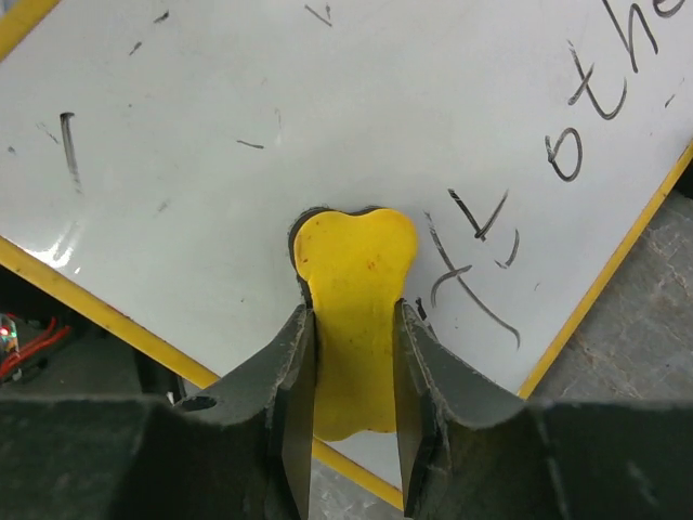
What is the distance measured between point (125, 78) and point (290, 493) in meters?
0.110

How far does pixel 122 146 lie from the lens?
0.127m

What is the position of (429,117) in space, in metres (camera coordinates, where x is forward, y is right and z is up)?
(0.156, 0.028, 0.048)

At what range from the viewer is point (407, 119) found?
0.153 meters

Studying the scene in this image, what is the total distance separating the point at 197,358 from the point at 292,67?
3.57 inches

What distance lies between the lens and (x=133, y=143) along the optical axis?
0.417ft

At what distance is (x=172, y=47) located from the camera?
0.417ft

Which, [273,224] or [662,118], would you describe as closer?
[273,224]

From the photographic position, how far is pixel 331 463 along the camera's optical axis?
0.525 ft

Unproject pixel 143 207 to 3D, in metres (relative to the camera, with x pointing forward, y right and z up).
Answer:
(0.130, -0.056, 0.014)

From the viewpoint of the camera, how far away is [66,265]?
12.8 centimetres

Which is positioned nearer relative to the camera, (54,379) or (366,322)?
(366,322)

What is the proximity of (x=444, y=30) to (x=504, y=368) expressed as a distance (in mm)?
124

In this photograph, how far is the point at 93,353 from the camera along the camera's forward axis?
262mm

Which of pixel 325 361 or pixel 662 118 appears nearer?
pixel 325 361

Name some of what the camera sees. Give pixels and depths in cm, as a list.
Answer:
- yellow eraser (353, 271): 13.6 cm

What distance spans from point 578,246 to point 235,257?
135mm

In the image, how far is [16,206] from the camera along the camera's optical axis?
12.2 cm
